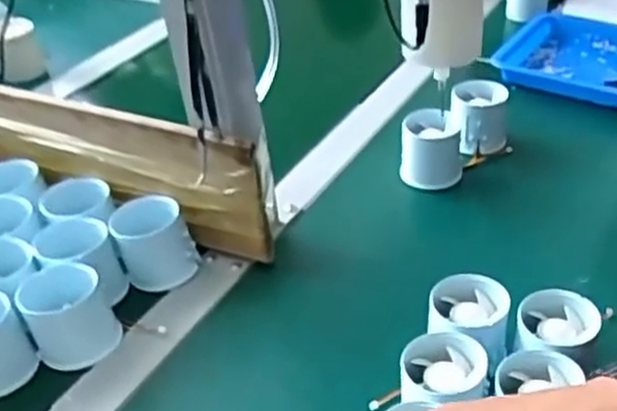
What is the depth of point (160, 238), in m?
0.538
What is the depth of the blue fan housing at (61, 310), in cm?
50.5
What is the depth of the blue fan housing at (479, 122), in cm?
69.1
